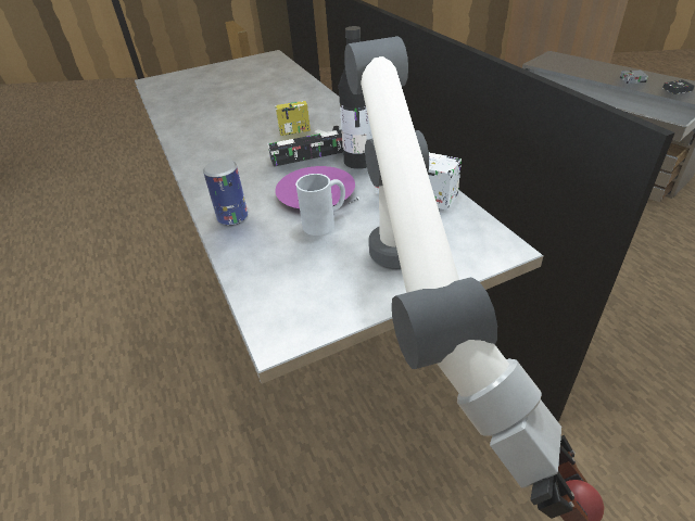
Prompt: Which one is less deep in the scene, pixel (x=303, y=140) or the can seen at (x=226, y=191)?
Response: can seen at (x=226, y=191)

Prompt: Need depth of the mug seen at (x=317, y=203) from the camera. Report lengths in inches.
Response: 36

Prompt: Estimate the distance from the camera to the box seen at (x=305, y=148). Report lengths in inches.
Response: 47

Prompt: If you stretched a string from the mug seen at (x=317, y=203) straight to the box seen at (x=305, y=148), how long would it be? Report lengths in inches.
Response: 12

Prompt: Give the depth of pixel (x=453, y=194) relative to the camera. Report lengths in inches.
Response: 40

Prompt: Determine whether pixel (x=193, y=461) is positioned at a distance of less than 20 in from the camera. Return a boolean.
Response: False

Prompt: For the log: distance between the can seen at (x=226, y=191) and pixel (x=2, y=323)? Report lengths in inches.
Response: 59

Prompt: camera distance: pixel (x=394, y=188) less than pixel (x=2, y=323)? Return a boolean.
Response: True

